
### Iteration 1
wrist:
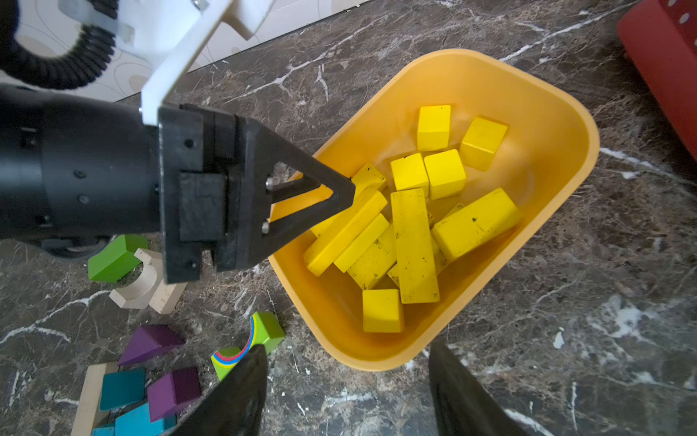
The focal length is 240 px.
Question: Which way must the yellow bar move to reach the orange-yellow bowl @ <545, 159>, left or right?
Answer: Right.


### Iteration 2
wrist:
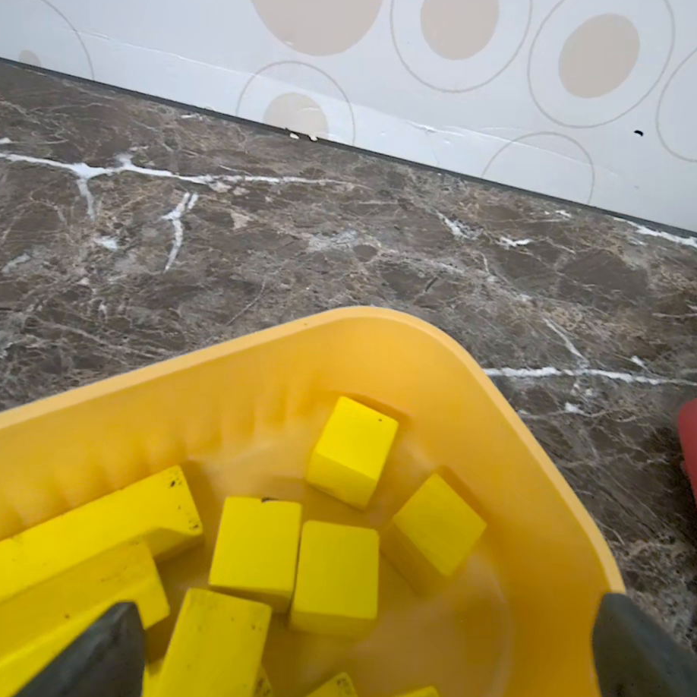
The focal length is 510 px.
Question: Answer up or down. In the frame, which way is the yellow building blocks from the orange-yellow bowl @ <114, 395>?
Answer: Down.

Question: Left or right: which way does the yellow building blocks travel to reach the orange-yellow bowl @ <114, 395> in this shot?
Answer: Left.

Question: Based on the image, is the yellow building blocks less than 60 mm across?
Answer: Yes.

